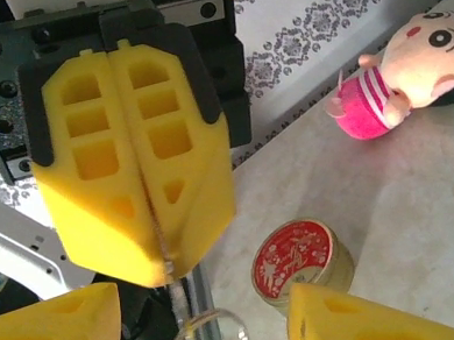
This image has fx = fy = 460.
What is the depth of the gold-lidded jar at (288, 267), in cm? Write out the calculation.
Real span ~ 10.0 cm
Edge pixels: (252, 281), (344, 246)
Span in pixels = sqrt((344 - 252)**2 + (281 - 246)**2) = 98 px
Distance = focal length * real span / span in pixels = 460 * 10.0 / 98 = 46.9 cm
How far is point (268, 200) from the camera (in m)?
0.621
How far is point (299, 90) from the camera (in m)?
0.776
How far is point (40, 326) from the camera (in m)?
0.072
